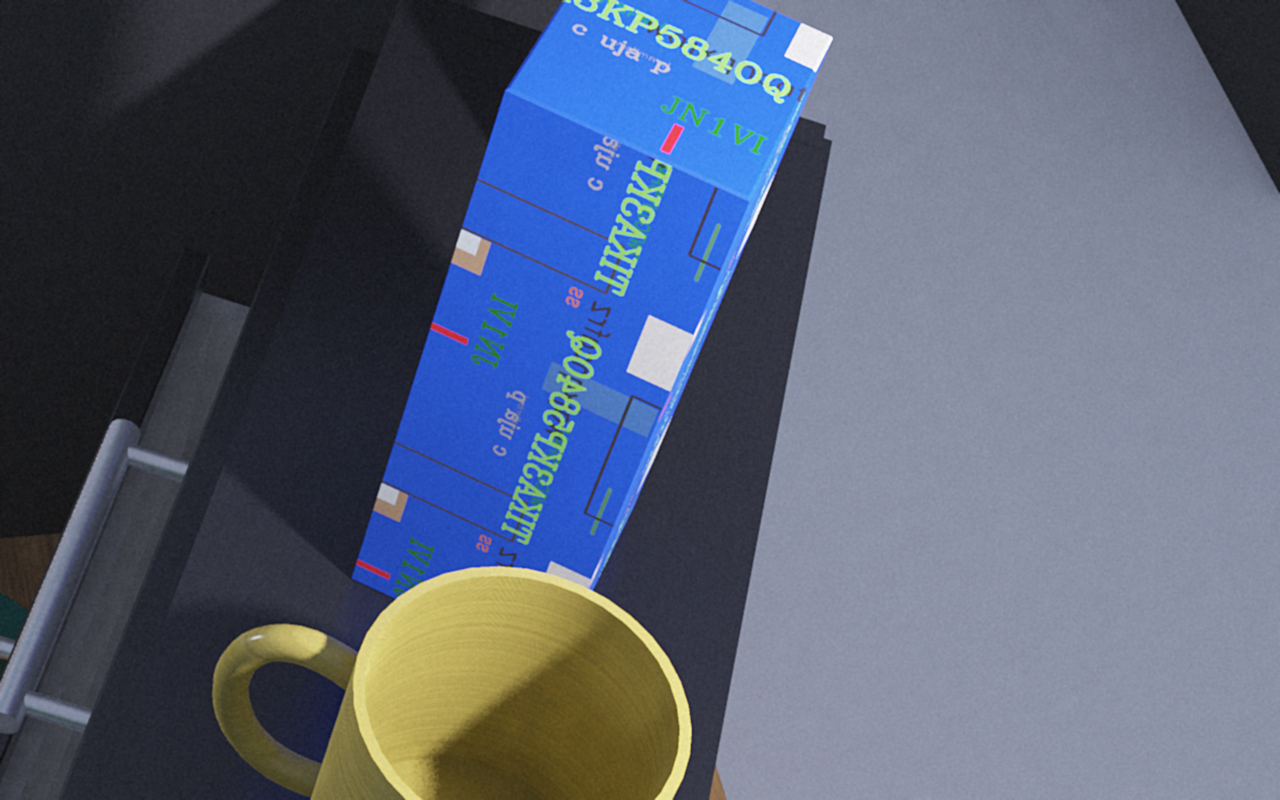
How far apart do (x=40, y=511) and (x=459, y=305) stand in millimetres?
621

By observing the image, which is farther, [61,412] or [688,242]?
[61,412]

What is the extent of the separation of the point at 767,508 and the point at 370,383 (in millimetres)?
1587

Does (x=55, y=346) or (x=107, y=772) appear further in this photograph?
(x=55, y=346)

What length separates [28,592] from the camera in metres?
1.318

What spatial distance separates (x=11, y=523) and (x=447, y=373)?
1.988ft

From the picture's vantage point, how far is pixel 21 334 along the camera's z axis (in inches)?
48.21

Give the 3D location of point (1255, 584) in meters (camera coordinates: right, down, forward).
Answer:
(0.577, 0.173, 2.581)

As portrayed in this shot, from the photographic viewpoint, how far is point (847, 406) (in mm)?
2591

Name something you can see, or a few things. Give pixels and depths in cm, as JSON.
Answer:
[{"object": "mug", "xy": [477, 698], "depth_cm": 79.2}]

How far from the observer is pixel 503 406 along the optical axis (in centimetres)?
78.0

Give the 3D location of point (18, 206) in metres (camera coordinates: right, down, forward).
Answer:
(-0.262, -0.082, 1.162)

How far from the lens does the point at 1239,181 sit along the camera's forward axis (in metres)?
2.976

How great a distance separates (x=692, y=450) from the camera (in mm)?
928

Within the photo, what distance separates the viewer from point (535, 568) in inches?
32.33

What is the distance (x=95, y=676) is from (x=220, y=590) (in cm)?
30.0

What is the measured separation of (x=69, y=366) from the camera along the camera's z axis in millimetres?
1251

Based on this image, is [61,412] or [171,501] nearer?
[171,501]
